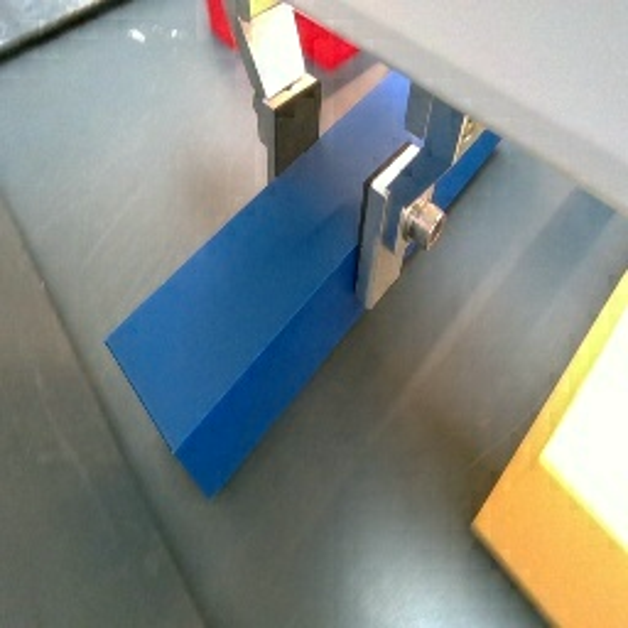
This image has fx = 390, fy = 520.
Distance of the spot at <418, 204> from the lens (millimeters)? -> Somewhere near 120 mm.
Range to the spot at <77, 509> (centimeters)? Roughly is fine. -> Maybe 11 cm.
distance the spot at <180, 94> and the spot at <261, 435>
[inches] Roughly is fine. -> Looks like 7 in.
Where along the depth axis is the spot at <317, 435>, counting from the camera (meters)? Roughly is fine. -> 0.14 m from the camera.
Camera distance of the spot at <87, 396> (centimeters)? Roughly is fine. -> That's 14 cm.
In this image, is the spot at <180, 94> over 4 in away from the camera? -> Yes
